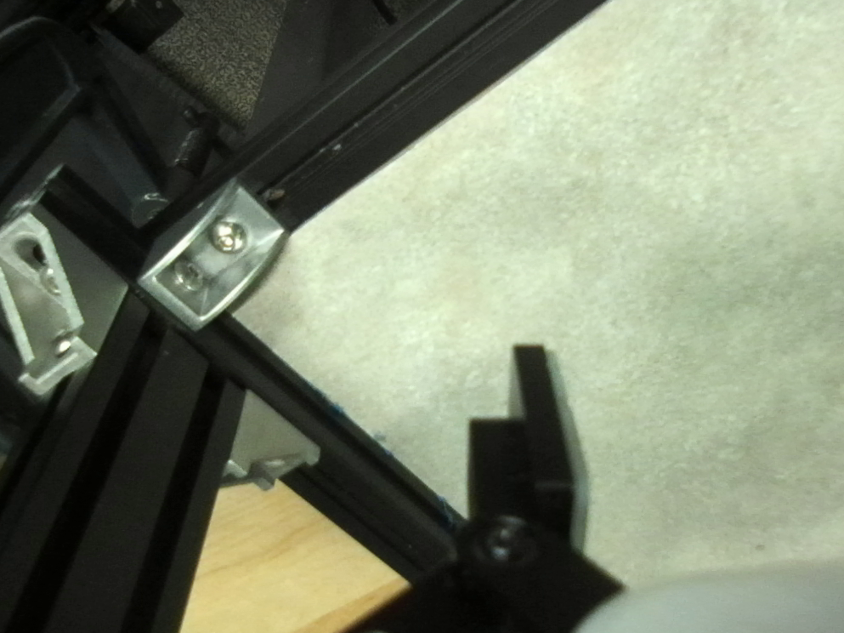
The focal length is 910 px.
| breadth of the metal corner bracket at (x=213, y=253) | 0.8 inches |
| longest side of the metal corner bracket at (x=213, y=253) | 1.4 inches |
| Distance (the metal corner bracket at (x=213, y=253), the black frame rail at (x=501, y=45)) | 3.4 inches |
| camera depth of the metal corner bracket at (x=213, y=253) | 8.9 inches |
